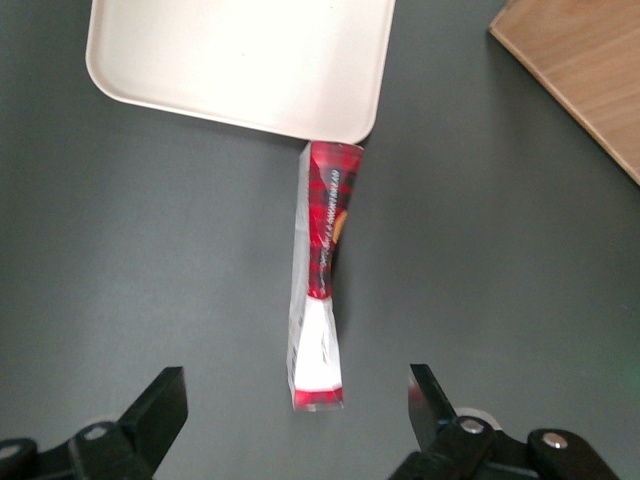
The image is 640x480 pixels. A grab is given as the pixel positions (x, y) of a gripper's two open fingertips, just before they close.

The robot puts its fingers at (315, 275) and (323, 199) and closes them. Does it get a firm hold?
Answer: No

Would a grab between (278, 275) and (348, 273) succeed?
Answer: Yes

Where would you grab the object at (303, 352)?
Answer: [[290, 274], [337, 276]]

